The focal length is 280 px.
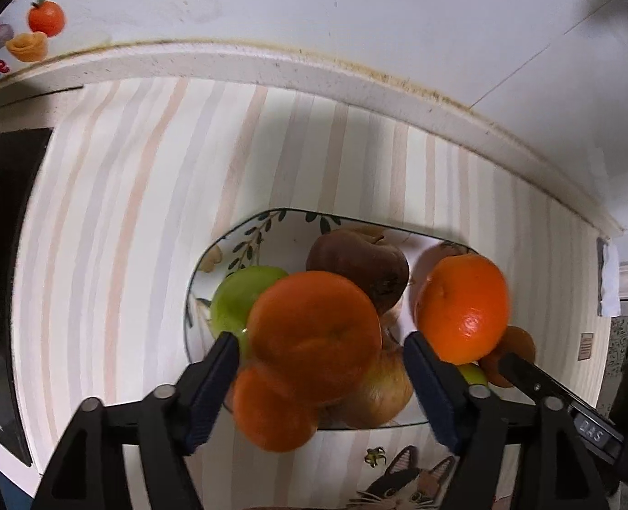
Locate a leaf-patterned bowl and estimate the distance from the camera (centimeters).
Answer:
(244, 238), 18.8 centimeters

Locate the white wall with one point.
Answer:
(363, 1)

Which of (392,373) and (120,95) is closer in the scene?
(392,373)

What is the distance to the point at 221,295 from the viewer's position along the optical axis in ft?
0.518

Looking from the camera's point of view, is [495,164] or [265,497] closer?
[265,497]

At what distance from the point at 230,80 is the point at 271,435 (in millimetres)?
287

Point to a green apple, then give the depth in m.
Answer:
(238, 297), 0.154 m

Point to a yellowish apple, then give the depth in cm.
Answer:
(384, 388), 15.1 cm

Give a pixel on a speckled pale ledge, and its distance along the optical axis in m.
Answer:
(236, 60), 0.195 m

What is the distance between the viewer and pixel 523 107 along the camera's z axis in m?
0.189

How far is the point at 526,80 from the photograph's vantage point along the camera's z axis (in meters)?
0.155

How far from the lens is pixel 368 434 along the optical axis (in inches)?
8.18

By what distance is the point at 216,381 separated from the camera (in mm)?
85

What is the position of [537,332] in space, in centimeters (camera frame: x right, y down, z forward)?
(28.5, 9.8, 26.3)

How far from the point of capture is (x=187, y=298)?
0.170m

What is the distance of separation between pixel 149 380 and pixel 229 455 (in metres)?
0.091

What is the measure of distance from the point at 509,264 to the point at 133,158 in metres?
0.398

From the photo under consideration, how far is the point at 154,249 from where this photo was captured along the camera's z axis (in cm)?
19.5

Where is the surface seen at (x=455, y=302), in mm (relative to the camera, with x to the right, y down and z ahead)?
(93, 31, 165)

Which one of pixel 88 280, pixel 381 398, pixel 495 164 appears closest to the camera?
pixel 381 398

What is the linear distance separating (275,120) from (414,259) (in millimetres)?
170

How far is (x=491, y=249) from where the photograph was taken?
25.9 cm

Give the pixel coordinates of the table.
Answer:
(104, 206)
